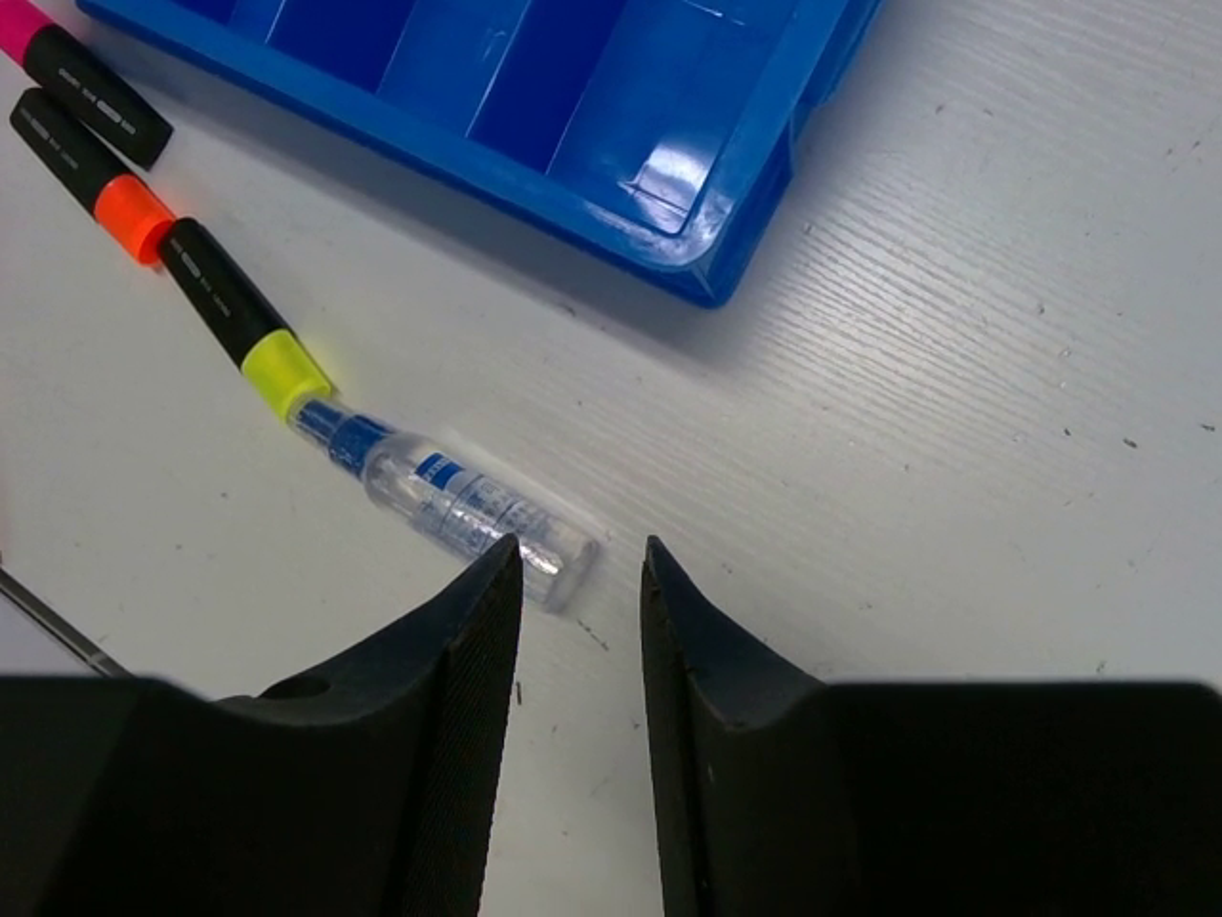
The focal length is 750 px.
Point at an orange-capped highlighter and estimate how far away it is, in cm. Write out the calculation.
Location: (121, 201)
Edge pixels: (73, 195), (114, 155)
Size in the image = sqrt((114 - 73)^2 + (195 - 155)^2) = 57 px
Real size ≈ 2.6 cm
Depth = focal length * real size / size in the image = 750 * 2.6 / 57 = 34.2 cm
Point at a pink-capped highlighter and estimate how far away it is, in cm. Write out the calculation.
Location: (62, 65)
Edge pixels: (60, 101), (96, 59)
Size in the image = sqrt((96 - 60)^2 + (101 - 59)^2) = 55 px
Real size ≈ 2.5 cm
Depth = focal length * real size / size in the image = 750 * 2.5 / 55 = 34.1 cm
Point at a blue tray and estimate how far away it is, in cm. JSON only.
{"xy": [634, 125], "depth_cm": 27.4}
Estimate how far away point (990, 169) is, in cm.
24.7
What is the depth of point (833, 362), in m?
0.262
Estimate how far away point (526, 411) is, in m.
0.292
